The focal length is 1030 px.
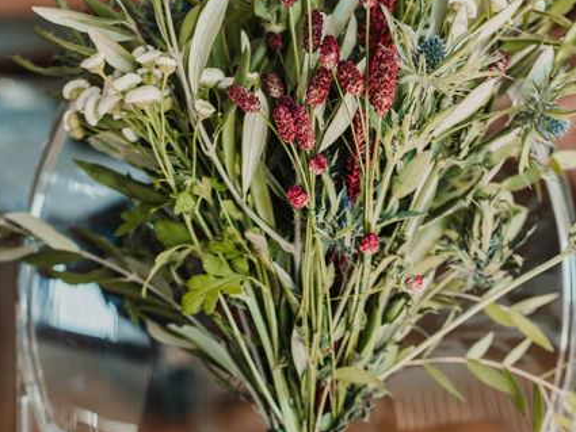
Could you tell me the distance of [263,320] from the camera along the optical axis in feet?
1.73

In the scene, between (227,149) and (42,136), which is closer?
(227,149)

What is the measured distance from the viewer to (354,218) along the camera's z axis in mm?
465

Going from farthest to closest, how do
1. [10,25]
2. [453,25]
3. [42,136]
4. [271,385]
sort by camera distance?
[10,25], [42,136], [271,385], [453,25]

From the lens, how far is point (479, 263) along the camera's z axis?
50 cm

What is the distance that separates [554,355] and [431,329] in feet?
0.25

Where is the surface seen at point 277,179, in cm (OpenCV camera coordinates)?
(-1, -2, 52)

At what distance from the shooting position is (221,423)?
0.62 meters

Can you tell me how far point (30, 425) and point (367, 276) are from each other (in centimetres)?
28

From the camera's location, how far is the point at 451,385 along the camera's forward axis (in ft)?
1.83

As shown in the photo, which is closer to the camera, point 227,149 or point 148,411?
point 227,149

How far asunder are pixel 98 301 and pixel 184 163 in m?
0.16

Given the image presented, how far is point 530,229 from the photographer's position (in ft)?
1.85

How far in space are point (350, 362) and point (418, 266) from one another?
0.06 m

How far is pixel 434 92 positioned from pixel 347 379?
144 millimetres

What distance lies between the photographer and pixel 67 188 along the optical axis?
0.65 meters

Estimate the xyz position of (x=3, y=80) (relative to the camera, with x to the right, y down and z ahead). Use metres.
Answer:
(-0.50, -0.24, 1.80)

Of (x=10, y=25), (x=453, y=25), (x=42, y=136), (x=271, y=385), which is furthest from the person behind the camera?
(x=10, y=25)

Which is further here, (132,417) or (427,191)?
(132,417)

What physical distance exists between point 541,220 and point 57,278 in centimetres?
27

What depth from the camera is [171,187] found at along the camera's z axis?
49 cm

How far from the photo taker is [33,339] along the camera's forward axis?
2.11 ft

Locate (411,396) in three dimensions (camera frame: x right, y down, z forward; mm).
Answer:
(70, 102, 586)
